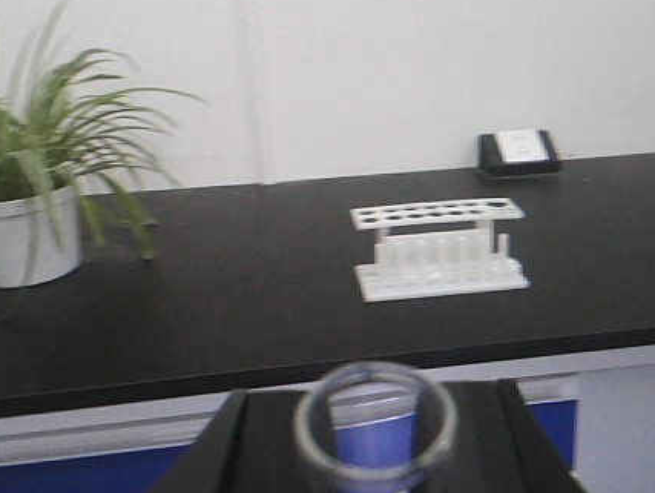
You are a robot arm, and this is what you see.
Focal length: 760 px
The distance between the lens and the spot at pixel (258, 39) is 1.41m.
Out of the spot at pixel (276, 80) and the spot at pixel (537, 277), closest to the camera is the spot at pixel (537, 277).
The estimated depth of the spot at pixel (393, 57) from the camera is 1.45m.
